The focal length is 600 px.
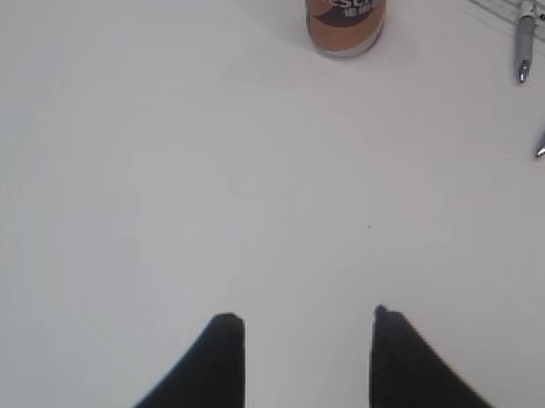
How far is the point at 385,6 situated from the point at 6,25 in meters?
0.301

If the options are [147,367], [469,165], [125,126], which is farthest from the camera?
[125,126]

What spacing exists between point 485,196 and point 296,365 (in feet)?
0.547

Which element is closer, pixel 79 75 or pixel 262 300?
pixel 262 300

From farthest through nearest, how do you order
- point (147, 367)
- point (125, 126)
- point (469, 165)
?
point (125, 126) → point (469, 165) → point (147, 367)

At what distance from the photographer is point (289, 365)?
0.368 metres

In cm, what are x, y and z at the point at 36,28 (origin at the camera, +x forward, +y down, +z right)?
(49.4, -14.0, -18.8)

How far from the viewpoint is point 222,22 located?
0.481m

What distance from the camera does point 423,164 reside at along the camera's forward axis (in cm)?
41.4

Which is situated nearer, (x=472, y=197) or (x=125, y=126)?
(x=472, y=197)

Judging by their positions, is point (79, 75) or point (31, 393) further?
point (79, 75)

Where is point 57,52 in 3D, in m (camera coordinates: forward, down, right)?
(0.482, -0.118, -0.167)

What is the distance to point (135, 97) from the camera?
0.458 metres

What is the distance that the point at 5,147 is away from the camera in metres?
0.450

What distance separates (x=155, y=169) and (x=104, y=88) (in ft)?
0.276

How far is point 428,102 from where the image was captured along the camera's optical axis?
17.08 inches

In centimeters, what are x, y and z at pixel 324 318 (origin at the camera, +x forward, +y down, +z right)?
(37.7, 7.1, 3.3)

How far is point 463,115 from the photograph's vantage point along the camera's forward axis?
1.401ft

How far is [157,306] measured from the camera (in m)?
0.390

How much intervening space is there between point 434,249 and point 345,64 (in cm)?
15.7

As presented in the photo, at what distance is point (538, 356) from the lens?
1.169ft

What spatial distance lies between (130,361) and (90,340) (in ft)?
0.096

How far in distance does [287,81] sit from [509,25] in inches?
6.87
